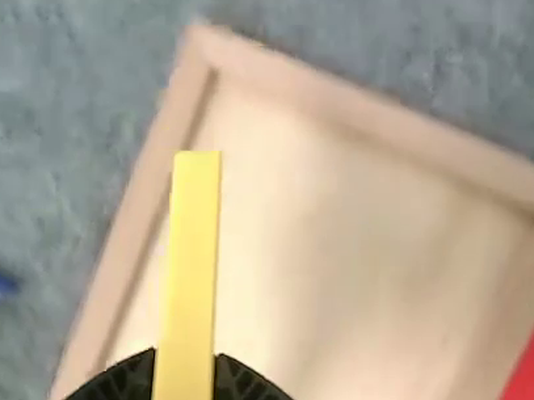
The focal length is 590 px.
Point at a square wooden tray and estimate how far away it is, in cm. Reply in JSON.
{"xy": [396, 249], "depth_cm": 17.9}
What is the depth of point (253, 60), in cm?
17.2
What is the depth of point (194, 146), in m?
0.182
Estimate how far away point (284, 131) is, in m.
0.177
